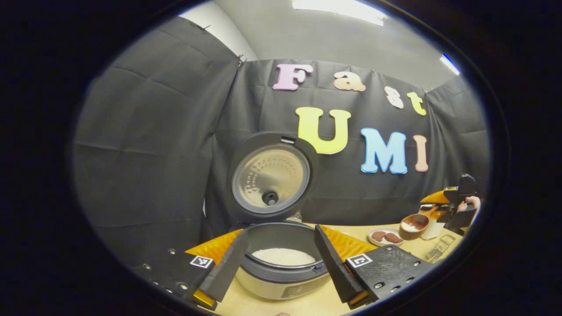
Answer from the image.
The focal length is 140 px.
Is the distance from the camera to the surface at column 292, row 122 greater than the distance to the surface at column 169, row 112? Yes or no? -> yes
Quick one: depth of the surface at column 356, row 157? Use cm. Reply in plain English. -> Its depth is about 80.2 cm.
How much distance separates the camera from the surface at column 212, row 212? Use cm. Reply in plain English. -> I'd say 80.3 cm.
